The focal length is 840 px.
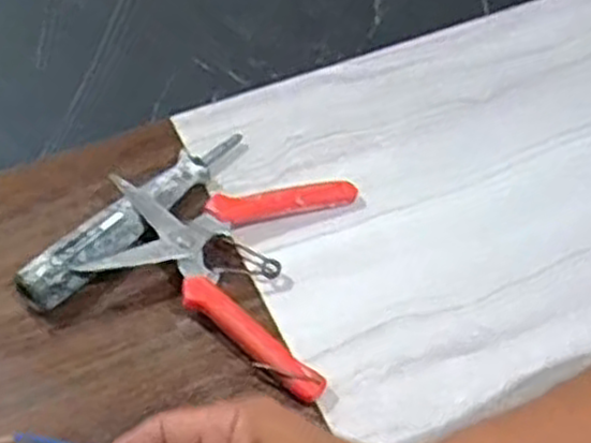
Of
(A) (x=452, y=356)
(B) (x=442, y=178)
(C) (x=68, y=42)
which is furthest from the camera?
(C) (x=68, y=42)

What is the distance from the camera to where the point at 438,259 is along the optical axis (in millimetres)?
504

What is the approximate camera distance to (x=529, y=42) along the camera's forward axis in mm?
620

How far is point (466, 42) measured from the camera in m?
0.606

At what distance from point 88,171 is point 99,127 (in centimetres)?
4.3

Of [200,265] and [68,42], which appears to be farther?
[68,42]

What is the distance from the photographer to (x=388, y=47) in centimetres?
60.3

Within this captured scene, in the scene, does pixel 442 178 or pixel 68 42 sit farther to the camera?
pixel 68 42

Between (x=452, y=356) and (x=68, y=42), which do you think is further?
(x=68, y=42)

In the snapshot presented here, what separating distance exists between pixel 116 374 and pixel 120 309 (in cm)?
4.1

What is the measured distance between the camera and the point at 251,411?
0.363 meters

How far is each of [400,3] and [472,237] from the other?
0.672 ft

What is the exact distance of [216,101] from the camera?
22.23 inches

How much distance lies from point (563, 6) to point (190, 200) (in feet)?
1.031

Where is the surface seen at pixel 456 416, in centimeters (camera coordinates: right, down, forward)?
(8.4, 10.4, 44.8)

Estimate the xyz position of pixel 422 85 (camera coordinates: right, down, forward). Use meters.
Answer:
(0.084, -0.091, 0.579)

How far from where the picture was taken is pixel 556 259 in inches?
20.05

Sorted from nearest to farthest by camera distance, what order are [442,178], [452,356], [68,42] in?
[452,356], [442,178], [68,42]

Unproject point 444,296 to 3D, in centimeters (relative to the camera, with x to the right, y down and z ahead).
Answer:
(8.5, 4.4, 48.9)

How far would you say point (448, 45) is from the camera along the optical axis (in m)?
0.601

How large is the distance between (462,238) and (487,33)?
179mm

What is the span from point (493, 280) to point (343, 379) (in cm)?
11.0

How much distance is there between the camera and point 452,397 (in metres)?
0.453
